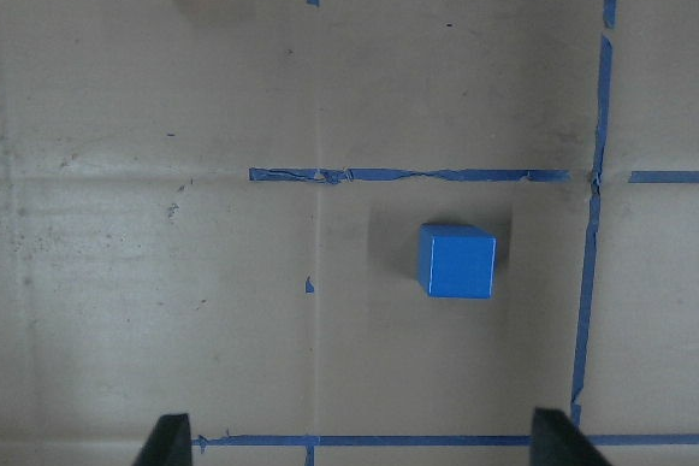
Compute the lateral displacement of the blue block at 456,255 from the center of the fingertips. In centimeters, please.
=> right: 9.2 cm
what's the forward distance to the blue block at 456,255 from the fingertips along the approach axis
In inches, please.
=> 10.3 in
